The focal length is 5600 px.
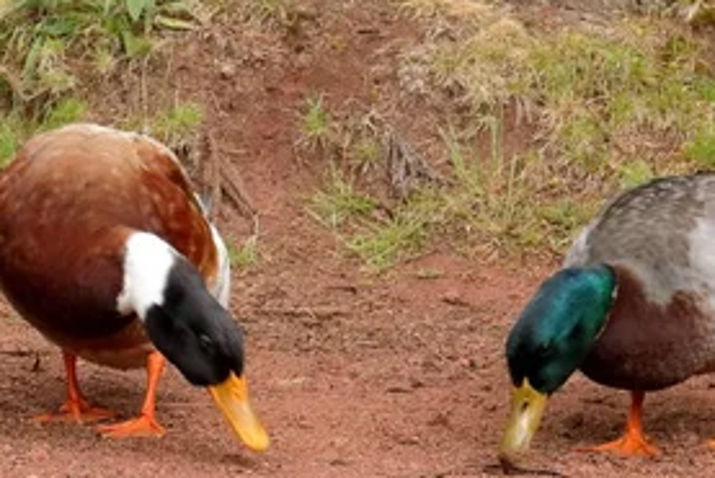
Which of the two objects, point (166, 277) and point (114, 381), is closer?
point (166, 277)

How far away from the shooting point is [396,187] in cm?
1691

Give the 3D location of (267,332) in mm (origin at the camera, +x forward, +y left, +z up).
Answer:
(15524, 251, -258)

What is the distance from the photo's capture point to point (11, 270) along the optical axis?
13132 mm

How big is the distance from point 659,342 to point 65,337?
4.55 feet

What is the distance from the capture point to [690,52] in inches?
699

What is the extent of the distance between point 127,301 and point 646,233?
1372mm

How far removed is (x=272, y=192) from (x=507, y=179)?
0.73 metres

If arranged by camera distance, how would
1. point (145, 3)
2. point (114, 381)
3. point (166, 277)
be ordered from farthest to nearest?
point (145, 3)
point (114, 381)
point (166, 277)

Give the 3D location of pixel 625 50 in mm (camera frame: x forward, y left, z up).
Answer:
(17602, -844, 592)

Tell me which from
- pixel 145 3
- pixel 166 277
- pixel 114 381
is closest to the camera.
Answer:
pixel 166 277

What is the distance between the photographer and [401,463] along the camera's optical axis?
13007mm

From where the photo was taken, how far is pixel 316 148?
17.3m

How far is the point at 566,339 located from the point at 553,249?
3.76 m

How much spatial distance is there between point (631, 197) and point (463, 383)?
1000mm

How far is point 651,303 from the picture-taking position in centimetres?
1304

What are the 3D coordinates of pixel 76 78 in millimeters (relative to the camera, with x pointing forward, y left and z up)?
(17518, 881, 501)

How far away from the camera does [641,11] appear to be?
59.3ft

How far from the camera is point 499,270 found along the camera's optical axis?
16.4 m

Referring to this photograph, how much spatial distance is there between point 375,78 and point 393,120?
235 mm

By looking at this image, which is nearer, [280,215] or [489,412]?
[489,412]

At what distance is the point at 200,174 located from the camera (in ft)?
55.9
